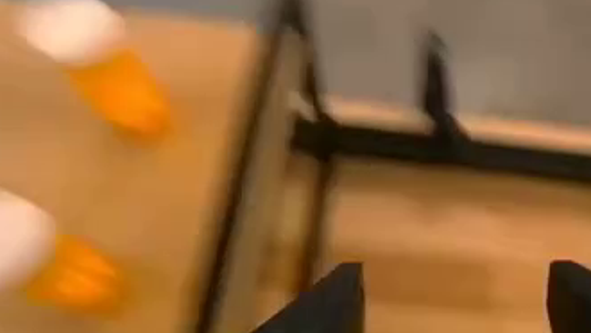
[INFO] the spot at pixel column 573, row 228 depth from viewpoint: 14.5 in
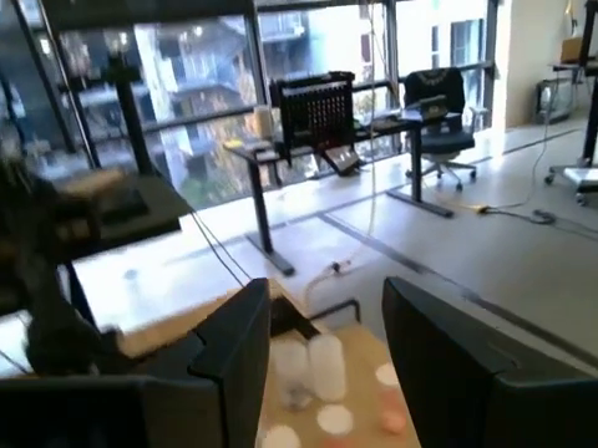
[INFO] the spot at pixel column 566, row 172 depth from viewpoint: 127.1 in
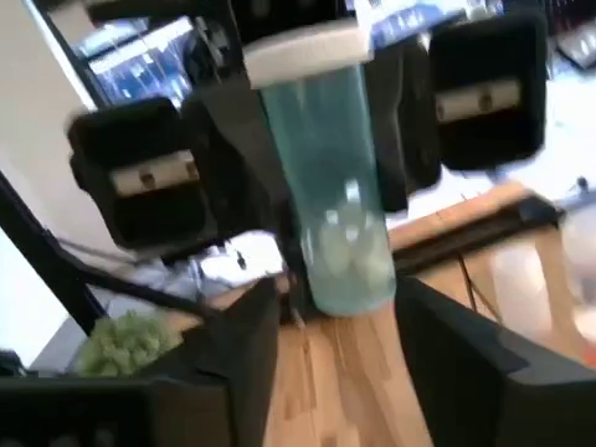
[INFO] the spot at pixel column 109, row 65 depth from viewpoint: 131.3 in
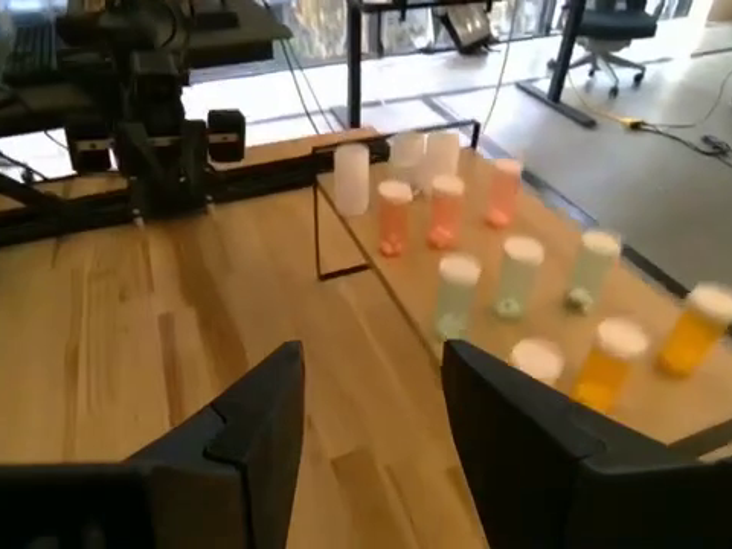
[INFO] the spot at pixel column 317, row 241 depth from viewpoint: 27.5 in
